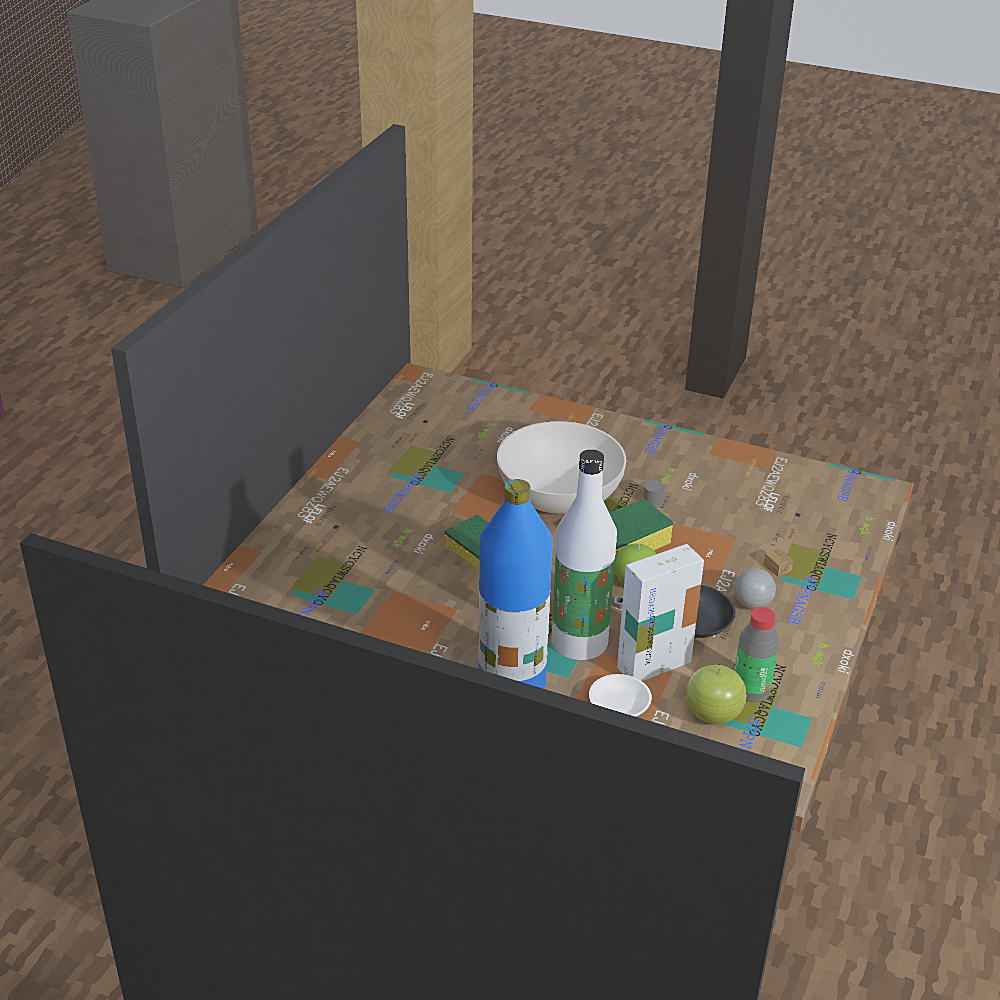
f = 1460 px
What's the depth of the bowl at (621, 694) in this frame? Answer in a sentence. The distance between the camera and the bowl at (621, 694) comes out to 6.2 ft.
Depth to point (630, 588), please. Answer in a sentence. In camera coordinates, point (630, 588) has a depth of 6.0 ft.
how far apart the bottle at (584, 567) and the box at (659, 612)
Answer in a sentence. The bottle at (584, 567) and the box at (659, 612) are 0.4 ft apart.
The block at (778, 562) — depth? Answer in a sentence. The distance from the camera to the block at (778, 562) is 6.8 ft.
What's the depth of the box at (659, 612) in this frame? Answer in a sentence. Seen from the camera, the box at (659, 612) lies at a depth of 6.0 ft.
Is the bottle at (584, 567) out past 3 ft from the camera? yes
